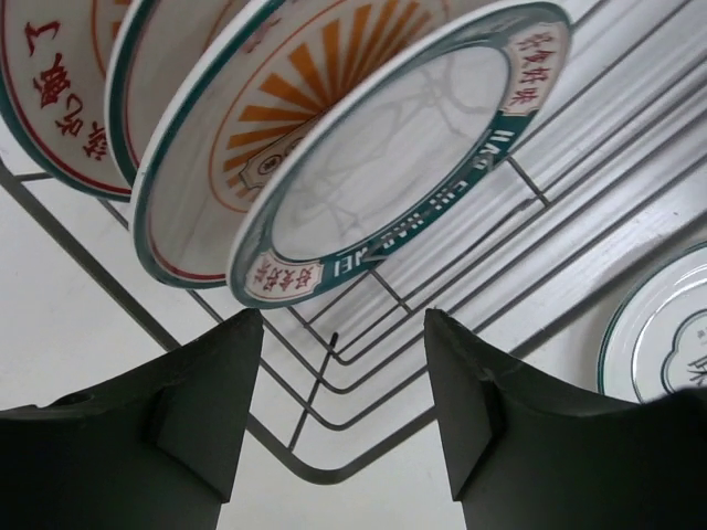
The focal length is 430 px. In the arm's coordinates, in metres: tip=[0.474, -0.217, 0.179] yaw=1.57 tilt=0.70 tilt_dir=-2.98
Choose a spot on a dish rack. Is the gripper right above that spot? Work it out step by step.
Dish rack: pixel (534, 260)
Going straight down, the gripper lands at: (375, 255)
Offset right in the picture ≈ 0.106 m
Offset up in the picture ≈ -0.007 m
Picture right, in the arm's axes = (cos(yaw), sin(yaw)) = (cos(1.57), sin(1.57)) = (0.001, 1.000)
Picture up, in the arm's axes = (-sin(yaw), cos(yaw)) = (-1.000, 0.001)
Move = offset right × picture right + offset up × picture up = 0.106 × (0.001, 1.000) + (-0.007) × (-1.000, 0.001) = (0.007, 0.106) m
Goal = tip + move = (0.474, -0.217) + (0.007, 0.106) = (0.481, -0.111) m
Length of the move = √(0.007² + 0.106²) = 0.106 m
Lined up (within 0.02 m)? 0.106 ≥ 0.02, so no
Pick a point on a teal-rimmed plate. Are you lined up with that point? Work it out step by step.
Teal-rimmed plate: pixel (654, 345)
Going straight down, the gripper lands at: (375, 255)
Offset right in the picture ≈ 0.192 m
Offset up in the picture ≈ -0.067 m
Picture right, in the arm's axes = (cos(yaw), sin(yaw)) = (cos(1.57), sin(1.57)) = (0.001, 1.000)
Picture up, in the arm's axes = (-sin(yaw), cos(yaw)) = (-1.000, 0.001)
Move = offset right × picture right + offset up × picture up = 0.192 × (0.001, 1.000) + (-0.067) × (-1.000, 0.001) = (0.067, 0.192) m
Goal = tip + move = (0.474, -0.217) + (0.067, 0.192) = (0.541, -0.025) m
Length of the move = √(0.067² + 0.192²) = 0.203 m
Lined up (within 0.02 m)? 0.203 ≥ 0.02, so no
